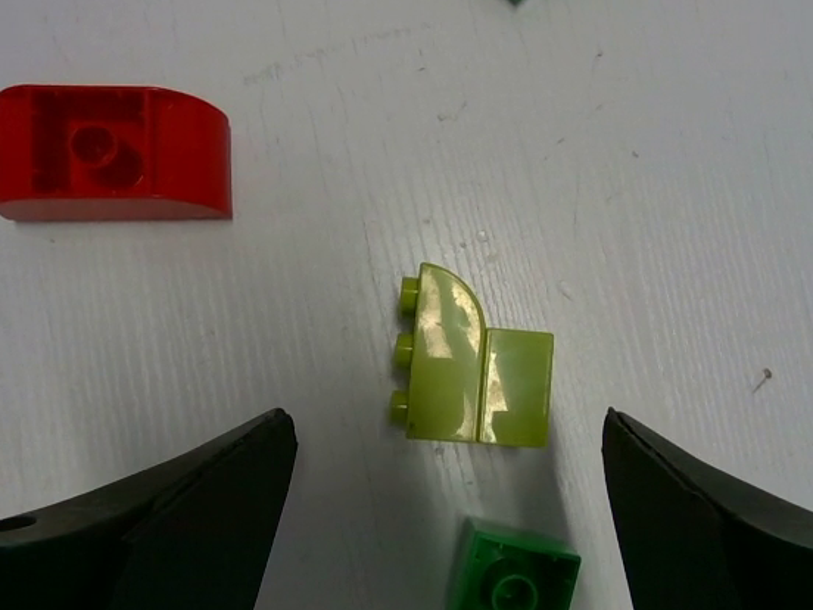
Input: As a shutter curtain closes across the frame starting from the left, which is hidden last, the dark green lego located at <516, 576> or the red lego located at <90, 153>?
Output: the dark green lego
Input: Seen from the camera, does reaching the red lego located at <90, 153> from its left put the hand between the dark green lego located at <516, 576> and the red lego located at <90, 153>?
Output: no
